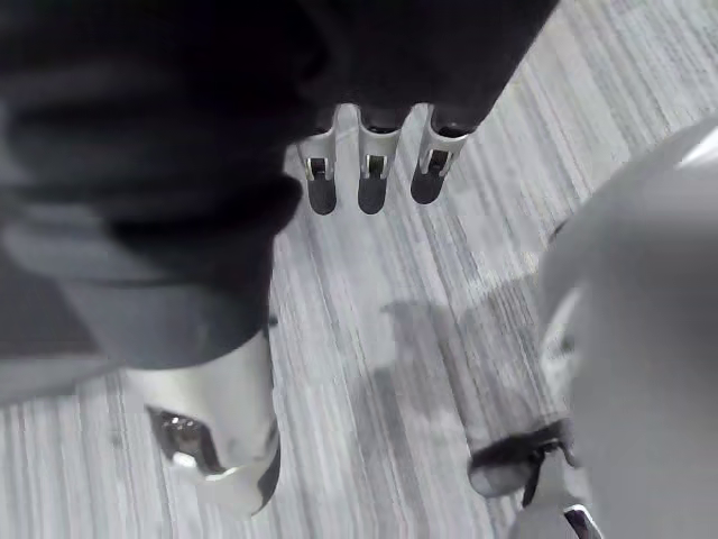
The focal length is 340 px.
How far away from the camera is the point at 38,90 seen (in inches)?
2.16

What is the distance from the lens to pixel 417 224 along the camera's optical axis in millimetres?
648

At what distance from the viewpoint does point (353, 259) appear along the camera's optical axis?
2.262ft

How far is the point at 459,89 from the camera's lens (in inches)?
2.51

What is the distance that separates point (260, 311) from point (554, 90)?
70.0 cm

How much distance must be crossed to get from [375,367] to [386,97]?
24.12 inches

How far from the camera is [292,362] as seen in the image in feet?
2.350

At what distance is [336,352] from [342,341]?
0.025 m

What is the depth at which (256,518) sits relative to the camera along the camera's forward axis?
701 millimetres

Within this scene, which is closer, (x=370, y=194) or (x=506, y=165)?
(x=370, y=194)

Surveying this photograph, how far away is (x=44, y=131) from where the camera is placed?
2.29 inches

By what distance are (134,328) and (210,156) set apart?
49 millimetres

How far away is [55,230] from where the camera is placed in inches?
2.81

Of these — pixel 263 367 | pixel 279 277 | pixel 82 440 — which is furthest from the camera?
pixel 82 440

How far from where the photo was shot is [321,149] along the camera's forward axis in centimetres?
12.0

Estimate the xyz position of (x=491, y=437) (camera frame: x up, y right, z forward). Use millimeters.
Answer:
(-255, 237, 555)

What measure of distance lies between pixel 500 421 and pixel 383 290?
0.985ft

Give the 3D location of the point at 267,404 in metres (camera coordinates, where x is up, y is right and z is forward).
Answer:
(-0.054, -0.036, 0.149)

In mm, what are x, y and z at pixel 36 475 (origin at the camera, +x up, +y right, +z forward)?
(-611, -989, 1042)

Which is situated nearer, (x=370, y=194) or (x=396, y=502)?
(x=370, y=194)

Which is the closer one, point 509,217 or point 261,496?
point 261,496

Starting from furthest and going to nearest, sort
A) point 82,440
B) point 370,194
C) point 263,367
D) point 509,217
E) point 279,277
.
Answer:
1. point 82,440
2. point 279,277
3. point 509,217
4. point 370,194
5. point 263,367

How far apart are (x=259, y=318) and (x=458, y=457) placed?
577 millimetres
